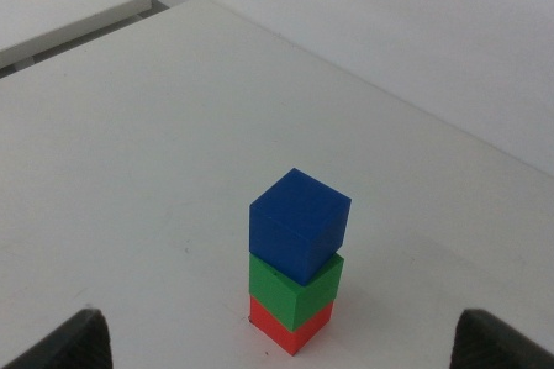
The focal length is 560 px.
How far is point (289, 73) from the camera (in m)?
0.742
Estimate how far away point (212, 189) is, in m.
0.592
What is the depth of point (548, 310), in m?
0.502
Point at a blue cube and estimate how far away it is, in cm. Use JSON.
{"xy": [299, 211], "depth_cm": 36.9}
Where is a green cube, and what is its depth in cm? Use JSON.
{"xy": [291, 301], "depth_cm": 40.4}
